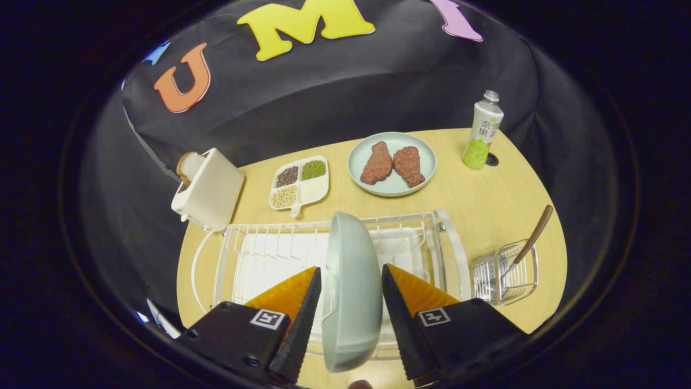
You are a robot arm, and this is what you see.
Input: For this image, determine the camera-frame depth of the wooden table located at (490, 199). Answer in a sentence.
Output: The range from the camera to the wooden table located at (490, 199) is 11.7 in.
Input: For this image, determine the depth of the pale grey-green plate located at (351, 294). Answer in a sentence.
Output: The range from the camera to the pale grey-green plate located at (351, 294) is 3.6 in.
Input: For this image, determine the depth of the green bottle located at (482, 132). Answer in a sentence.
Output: The range from the camera to the green bottle located at (482, 132) is 10.1 in.
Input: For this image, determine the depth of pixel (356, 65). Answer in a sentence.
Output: The range from the camera to pixel (356, 65) is 14.9 in.
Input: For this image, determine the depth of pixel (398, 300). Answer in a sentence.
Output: The range from the camera to pixel (398, 300) is 3.5 in.
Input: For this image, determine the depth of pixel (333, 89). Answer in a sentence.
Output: The range from the camera to pixel (333, 89) is 17.8 in.
